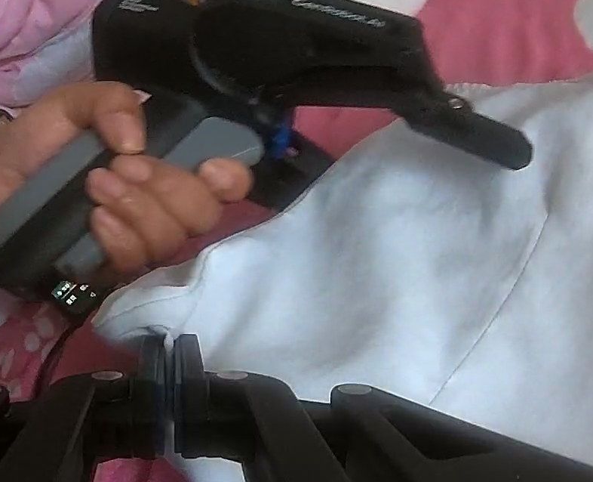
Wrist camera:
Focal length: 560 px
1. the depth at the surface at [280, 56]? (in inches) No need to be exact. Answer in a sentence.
It's about 8 inches away.
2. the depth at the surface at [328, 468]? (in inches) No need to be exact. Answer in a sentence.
It's about 3 inches away.
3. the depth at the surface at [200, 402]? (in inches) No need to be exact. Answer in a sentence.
It's about 4 inches away.
